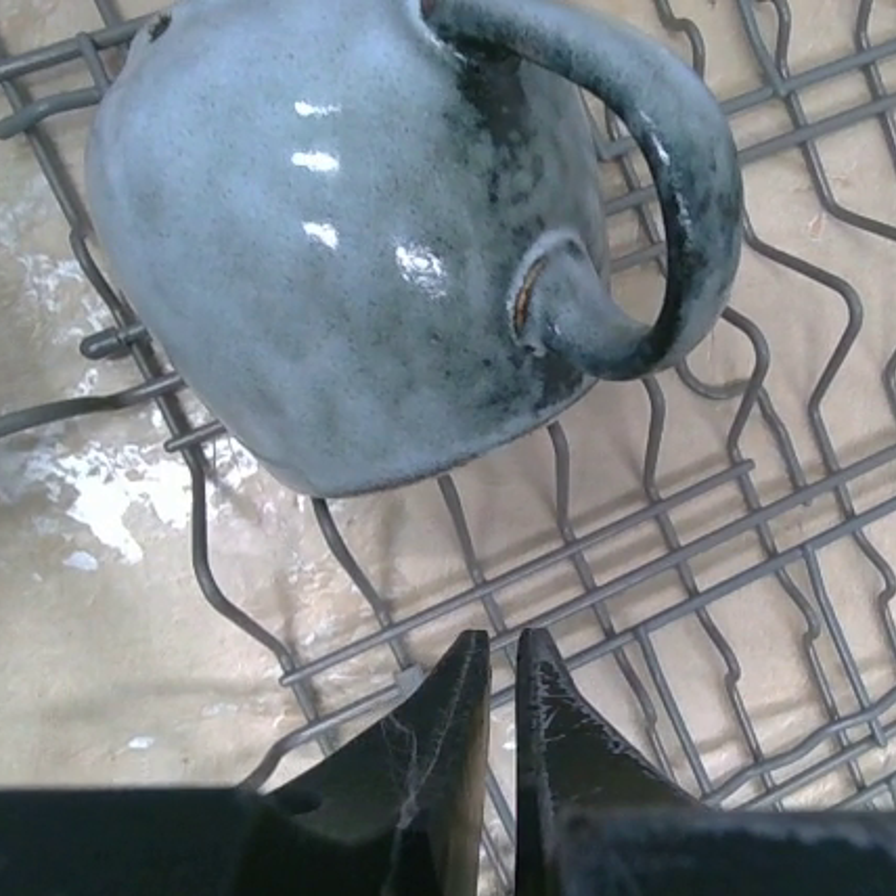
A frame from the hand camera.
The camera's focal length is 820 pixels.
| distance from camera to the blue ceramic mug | 0.12 metres |
